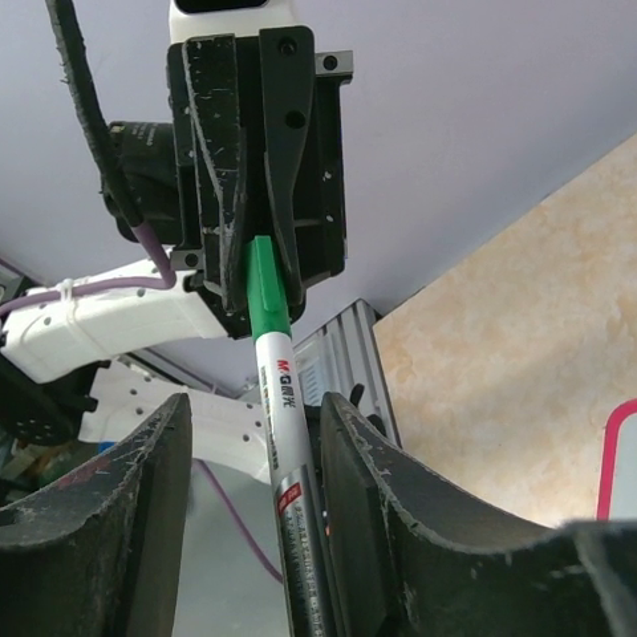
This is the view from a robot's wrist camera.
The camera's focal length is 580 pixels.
Does the direction the gripper faces take it within 2 cm of the green marker cap at pixel <263, 278>?
=> Yes
How far away along the pointing direction is the green marker cap at pixel <263, 278> from the gripper fingertips, in cm? Roughly is fine. Use a full sentence.
=> Along the tool axis, the green marker cap at pixel <263, 278> sits beyond the tool tip by 4 cm.
